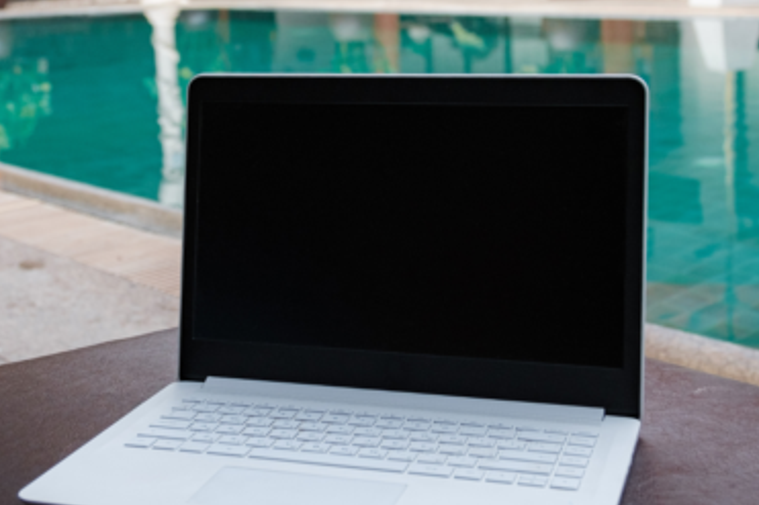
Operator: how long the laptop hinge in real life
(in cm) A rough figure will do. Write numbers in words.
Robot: Twenty-eight centimetres.
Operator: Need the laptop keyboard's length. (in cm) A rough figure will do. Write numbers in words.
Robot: Thirty centimetres.
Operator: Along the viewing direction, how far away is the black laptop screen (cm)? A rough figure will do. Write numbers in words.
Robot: One hundred forty-seven centimetres.
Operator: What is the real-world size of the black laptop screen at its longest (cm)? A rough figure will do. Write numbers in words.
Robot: Thirty centimetres.
